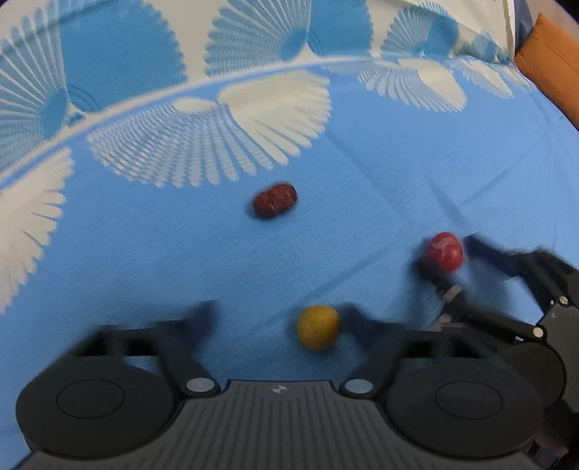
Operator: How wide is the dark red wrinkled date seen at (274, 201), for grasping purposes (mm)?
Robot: 20 mm.
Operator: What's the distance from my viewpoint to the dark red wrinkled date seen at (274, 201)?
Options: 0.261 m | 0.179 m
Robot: 0.179 m
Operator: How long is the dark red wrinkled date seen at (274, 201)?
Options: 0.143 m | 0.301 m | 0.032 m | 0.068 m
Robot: 0.032 m
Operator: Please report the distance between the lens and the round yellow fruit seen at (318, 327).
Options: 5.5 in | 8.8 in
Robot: 5.5 in
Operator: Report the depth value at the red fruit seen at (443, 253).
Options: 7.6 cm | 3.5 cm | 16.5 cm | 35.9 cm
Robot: 16.5 cm
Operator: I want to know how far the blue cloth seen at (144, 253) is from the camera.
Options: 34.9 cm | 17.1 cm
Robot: 17.1 cm
